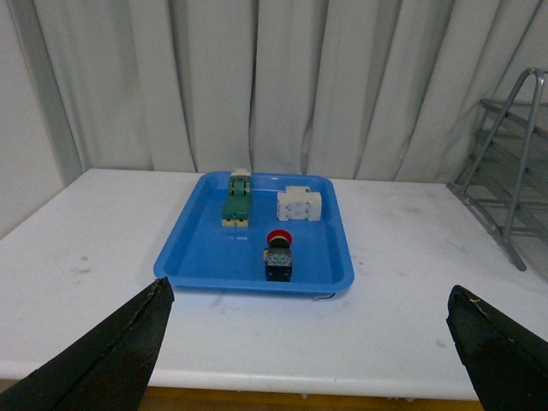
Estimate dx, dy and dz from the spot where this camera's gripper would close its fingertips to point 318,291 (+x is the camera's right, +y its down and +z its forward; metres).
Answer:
(0.045, 0.077, 0.312)

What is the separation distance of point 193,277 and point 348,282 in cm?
20.7

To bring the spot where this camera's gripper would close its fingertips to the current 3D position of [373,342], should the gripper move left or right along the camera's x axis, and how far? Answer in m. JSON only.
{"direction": "right", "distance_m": 0.106}

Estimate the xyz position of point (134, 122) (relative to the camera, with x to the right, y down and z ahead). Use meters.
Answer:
(-0.279, -0.175, 0.679)

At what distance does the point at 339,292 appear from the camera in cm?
45.9

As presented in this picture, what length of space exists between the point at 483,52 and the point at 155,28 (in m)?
0.567

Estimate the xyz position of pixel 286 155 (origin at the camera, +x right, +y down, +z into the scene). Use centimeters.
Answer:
(2.6, -11.4, 70.6)

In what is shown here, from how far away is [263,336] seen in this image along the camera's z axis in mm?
394

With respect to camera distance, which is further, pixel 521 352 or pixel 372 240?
pixel 372 240

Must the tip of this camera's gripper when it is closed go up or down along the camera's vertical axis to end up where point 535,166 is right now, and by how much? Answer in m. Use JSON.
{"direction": "up", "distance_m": 0.088}

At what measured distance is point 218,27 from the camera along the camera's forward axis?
0.570 m

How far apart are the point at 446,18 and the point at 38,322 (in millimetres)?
748

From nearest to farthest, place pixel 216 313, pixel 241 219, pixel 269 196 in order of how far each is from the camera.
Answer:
1. pixel 216 313
2. pixel 241 219
3. pixel 269 196

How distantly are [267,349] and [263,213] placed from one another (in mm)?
282

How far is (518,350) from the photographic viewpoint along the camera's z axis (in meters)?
0.074

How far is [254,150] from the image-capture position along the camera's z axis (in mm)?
703

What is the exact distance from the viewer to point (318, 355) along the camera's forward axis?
37.5cm

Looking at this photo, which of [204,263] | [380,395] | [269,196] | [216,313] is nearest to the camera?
[380,395]

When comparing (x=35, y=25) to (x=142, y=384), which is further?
(x=35, y=25)

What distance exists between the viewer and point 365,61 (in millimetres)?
594

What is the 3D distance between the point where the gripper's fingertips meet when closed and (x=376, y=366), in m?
0.318

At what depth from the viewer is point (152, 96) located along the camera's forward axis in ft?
2.104

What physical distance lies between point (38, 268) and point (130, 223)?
149mm

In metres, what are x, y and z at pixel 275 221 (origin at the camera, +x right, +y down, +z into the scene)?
(0.003, 0.019, 0.597)

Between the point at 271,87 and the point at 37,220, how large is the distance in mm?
470

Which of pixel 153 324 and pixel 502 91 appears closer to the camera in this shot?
pixel 153 324

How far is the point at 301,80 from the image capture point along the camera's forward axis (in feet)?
2.027
